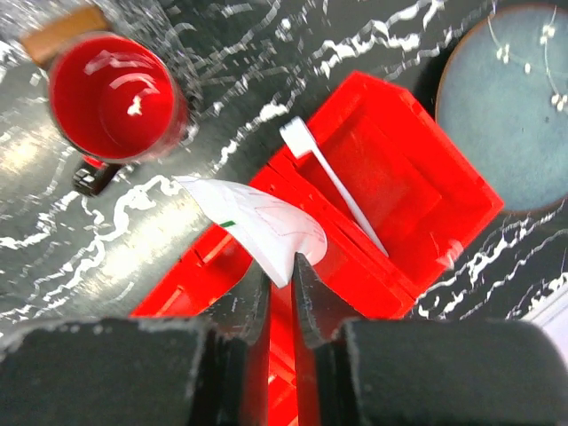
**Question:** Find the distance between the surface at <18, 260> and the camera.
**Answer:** 13.1 inches

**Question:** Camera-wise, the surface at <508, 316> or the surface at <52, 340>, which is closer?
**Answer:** the surface at <52, 340>

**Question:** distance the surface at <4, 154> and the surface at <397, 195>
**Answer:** 15.3 inches

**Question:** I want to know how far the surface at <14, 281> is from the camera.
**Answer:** 13.2 inches

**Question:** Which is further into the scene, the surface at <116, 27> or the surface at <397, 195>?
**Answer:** the surface at <397, 195>

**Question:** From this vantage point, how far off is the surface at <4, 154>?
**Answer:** 12.5 inches

